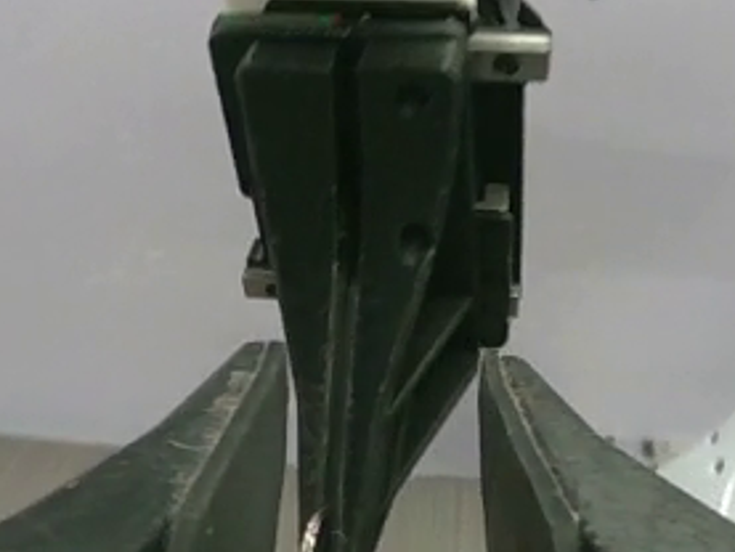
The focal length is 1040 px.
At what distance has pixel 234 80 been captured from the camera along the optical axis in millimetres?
242

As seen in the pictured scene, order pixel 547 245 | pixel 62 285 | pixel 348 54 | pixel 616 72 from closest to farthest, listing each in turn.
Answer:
1. pixel 348 54
2. pixel 616 72
3. pixel 547 245
4. pixel 62 285

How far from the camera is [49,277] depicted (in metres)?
0.791

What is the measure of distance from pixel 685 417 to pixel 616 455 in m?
0.716

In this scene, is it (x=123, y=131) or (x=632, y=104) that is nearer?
(x=632, y=104)

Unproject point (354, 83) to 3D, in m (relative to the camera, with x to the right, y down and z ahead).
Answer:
(-0.003, -0.044, 0.235)

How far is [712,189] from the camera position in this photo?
0.704 m

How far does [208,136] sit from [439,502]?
0.301 m

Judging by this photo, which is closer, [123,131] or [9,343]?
[123,131]

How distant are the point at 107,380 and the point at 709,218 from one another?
1.537 feet

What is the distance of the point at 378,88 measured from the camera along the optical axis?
0.739 ft

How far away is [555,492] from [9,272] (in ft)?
2.487

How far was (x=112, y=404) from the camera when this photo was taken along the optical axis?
0.827 metres

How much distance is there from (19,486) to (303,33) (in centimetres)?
57.8

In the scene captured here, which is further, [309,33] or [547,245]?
[547,245]

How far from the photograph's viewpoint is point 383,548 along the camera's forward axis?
2.209ft

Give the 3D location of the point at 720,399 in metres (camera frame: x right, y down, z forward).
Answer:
(0.263, 0.092, 0.768)

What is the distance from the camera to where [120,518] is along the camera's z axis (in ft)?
0.277

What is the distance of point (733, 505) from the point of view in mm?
415

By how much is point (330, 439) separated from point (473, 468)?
573mm

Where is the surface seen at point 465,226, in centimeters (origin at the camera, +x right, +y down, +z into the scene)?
(2.4, -1.2, 25.7)

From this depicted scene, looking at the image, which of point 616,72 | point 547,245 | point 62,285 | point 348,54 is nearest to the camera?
point 348,54

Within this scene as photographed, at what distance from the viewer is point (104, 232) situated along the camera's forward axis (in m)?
0.770
